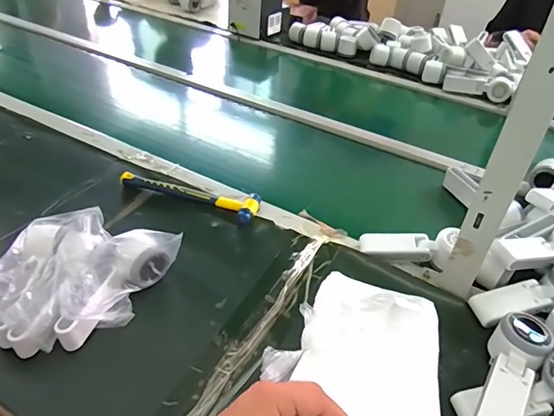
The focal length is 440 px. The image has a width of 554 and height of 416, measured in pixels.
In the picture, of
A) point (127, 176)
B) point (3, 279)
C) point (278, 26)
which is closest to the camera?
point (3, 279)

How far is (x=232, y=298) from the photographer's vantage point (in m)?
0.60

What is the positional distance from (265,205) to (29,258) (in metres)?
0.35

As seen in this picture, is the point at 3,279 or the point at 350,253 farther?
the point at 350,253

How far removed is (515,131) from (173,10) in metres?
1.48

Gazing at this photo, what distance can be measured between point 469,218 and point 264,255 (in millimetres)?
295

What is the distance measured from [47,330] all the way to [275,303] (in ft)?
0.90

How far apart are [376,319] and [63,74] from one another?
4.413 ft

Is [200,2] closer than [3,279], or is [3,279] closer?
[3,279]

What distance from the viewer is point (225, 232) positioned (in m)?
0.70

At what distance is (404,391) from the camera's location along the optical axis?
469 millimetres

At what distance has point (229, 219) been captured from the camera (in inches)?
28.19

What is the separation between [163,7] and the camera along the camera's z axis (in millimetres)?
1672

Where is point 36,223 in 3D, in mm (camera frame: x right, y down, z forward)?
(-323, 20, 599)

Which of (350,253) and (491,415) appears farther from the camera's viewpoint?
(350,253)

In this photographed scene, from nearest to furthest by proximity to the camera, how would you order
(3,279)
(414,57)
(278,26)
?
(3,279) < (414,57) < (278,26)

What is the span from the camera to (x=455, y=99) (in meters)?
1.18

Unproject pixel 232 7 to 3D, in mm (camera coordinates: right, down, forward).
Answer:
(-137, -623, 1334)

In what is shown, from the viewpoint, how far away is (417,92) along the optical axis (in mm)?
1226

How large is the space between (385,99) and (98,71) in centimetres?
117.9

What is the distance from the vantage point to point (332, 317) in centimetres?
50.6

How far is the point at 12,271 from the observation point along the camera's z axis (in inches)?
20.66

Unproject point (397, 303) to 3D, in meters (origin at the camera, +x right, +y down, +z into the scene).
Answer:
(0.148, 0.117, 0.534)
